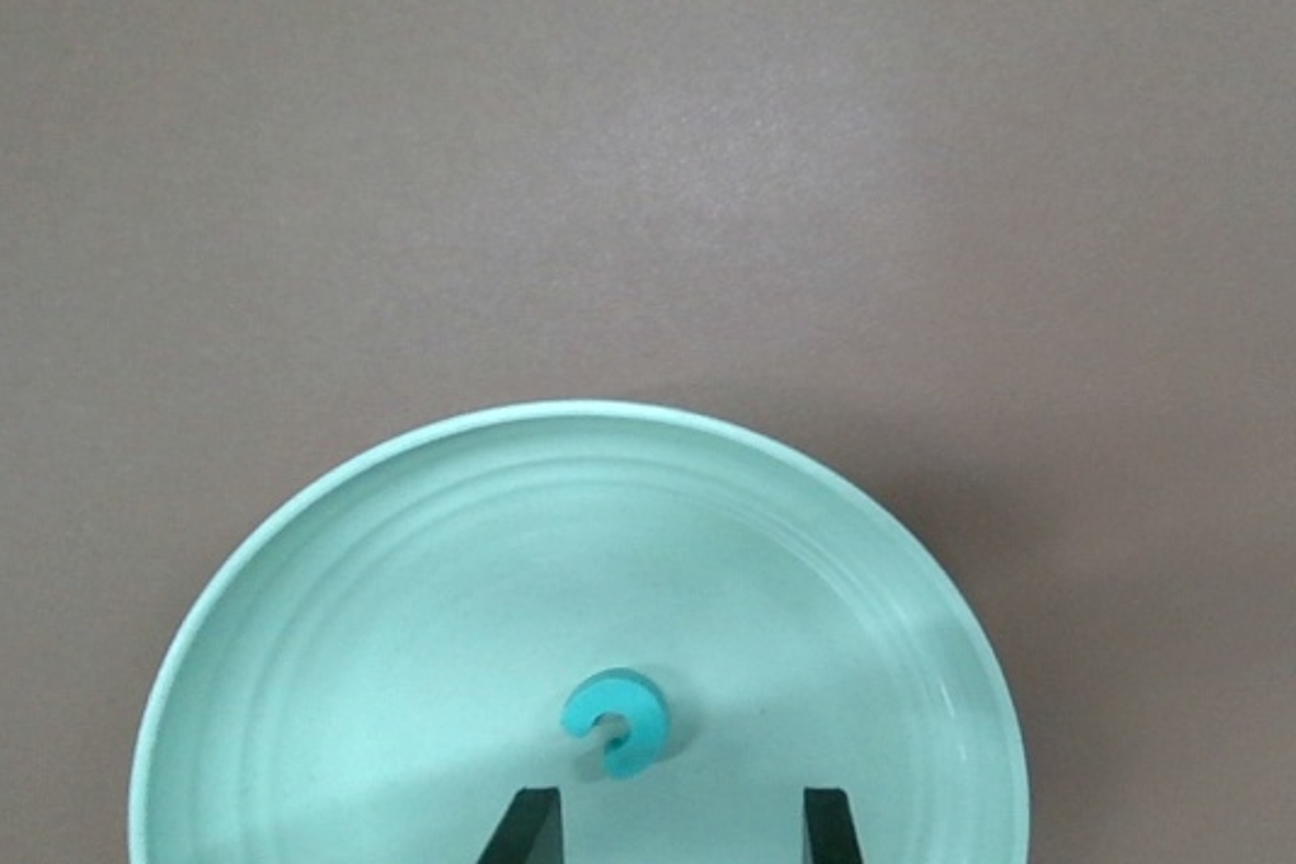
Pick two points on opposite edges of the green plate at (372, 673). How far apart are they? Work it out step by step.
Real size ≈ 18.9 cm
Edges: (144, 728), (1015, 728)
Size in pixels = 1015 − 144 = 871 px
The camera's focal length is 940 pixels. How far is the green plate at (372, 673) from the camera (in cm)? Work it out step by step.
Depth = focal length × real size ÷ size in pixels = 940 × 18.9 ÷ 871 = 20.4 cm
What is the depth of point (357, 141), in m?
0.210
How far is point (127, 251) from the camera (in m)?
0.210
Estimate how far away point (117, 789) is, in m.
0.226
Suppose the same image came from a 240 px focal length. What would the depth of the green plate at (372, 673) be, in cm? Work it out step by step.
Depth = focal length × real size ÷ size in pixels = 240 × 18.9 ÷ 871 = 5.2 cm
